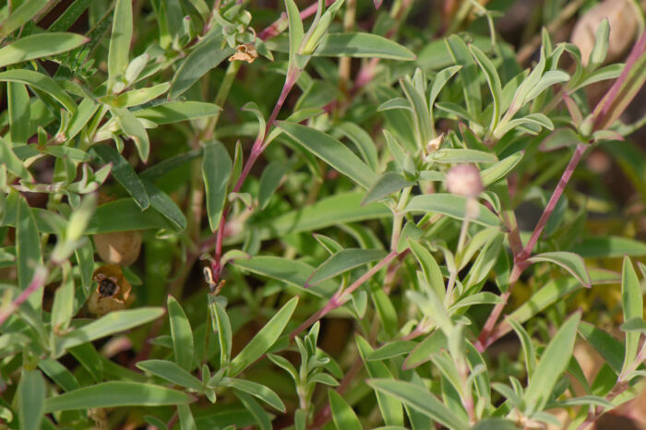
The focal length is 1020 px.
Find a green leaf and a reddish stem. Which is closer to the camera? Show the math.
Green leaf: pixel (115, 396), depth ≈ 16.5 cm
Reddish stem: pixel (526, 252), depth ≈ 18.8 cm
Comparison: 16.5 < 18.8
Closer: green leaf
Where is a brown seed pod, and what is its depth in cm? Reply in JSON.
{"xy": [110, 291], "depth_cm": 19.7}
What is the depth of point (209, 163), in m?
0.193
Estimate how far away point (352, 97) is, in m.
0.238
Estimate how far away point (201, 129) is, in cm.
20.9
